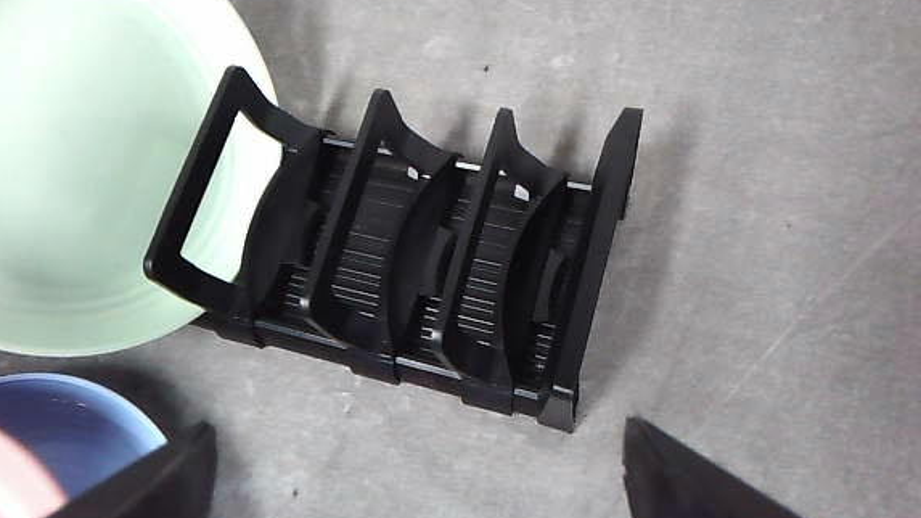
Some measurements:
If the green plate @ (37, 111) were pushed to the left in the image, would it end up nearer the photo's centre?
no
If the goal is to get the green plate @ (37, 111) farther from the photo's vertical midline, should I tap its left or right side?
right
